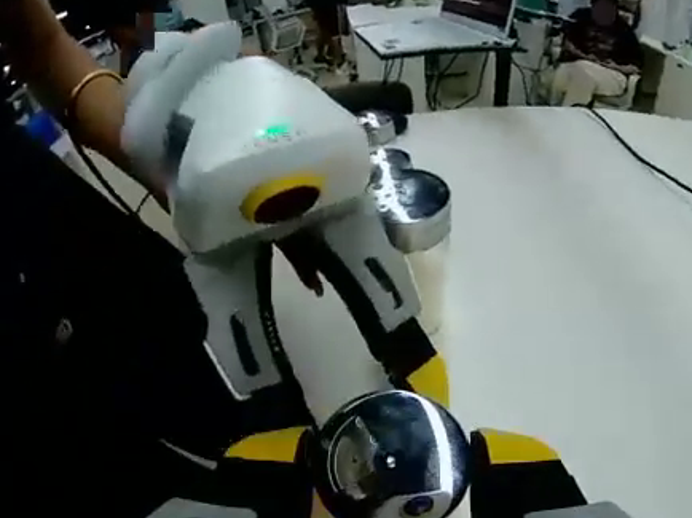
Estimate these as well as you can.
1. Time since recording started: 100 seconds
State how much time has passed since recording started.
100 seconds
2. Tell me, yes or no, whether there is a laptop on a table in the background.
Yes, there is
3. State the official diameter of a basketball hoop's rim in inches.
18 inches
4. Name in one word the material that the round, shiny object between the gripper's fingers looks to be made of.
Metal
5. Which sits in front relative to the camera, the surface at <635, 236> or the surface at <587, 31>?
the surface at <635, 236>
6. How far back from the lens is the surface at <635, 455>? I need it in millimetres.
142 millimetres
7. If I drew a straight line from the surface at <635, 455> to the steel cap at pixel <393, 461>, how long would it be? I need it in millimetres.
212 millimetres
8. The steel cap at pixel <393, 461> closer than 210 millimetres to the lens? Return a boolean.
true
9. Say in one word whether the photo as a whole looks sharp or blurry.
Blurry
